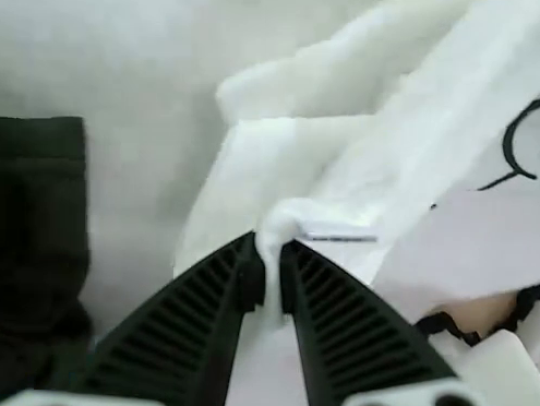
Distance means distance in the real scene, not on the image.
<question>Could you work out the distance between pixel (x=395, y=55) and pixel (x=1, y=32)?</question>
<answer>About 11.3 centimetres</answer>
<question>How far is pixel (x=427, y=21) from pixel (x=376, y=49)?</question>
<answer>About 1.7 centimetres</answer>
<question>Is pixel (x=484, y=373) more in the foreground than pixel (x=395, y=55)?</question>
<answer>No</answer>
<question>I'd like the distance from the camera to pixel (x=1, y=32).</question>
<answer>About 13.5 centimetres</answer>
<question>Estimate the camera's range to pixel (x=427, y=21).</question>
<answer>About 14.6 centimetres</answer>
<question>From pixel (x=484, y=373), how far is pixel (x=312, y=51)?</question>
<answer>About 16.6 centimetres</answer>
